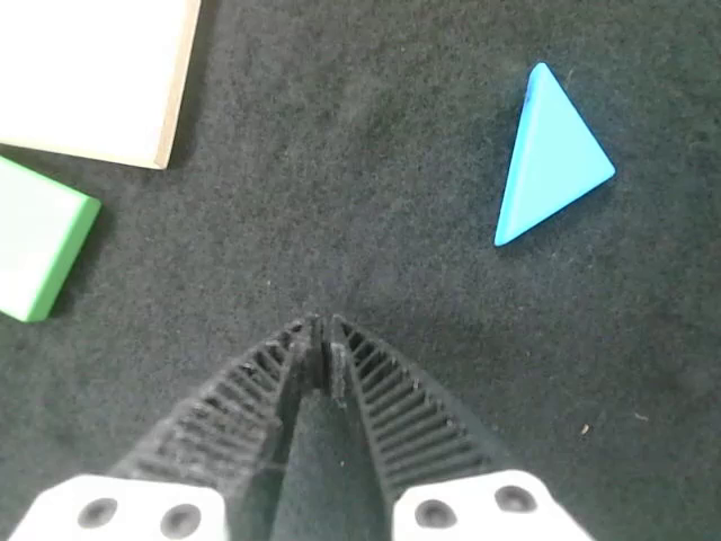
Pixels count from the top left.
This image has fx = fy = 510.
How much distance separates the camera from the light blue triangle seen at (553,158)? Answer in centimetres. I'd estimate 13.6 centimetres.
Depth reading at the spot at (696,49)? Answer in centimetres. Looks like 14.6 centimetres.
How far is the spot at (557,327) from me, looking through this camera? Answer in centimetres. Approximately 13.9 centimetres.
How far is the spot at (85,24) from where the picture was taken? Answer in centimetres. That's 14.6 centimetres.
